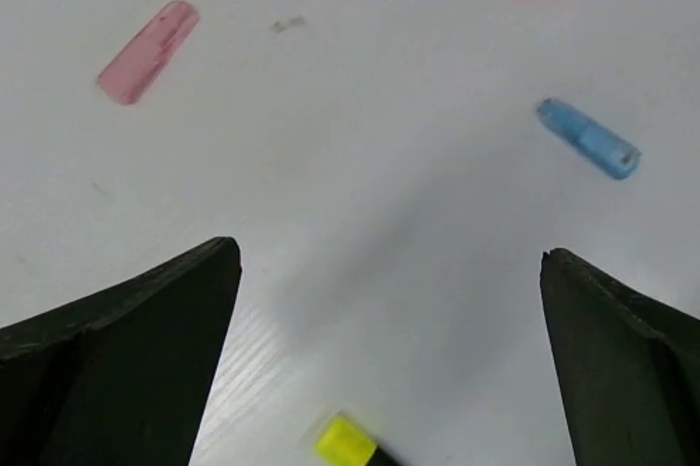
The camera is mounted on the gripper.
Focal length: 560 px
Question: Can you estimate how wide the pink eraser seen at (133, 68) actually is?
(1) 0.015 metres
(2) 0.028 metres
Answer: (2) 0.028 metres

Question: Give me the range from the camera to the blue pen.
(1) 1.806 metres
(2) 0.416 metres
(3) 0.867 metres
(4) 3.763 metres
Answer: (2) 0.416 metres

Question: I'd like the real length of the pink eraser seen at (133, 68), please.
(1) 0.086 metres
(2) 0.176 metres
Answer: (1) 0.086 metres

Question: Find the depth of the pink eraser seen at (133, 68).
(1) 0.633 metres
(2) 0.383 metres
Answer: (2) 0.383 metres

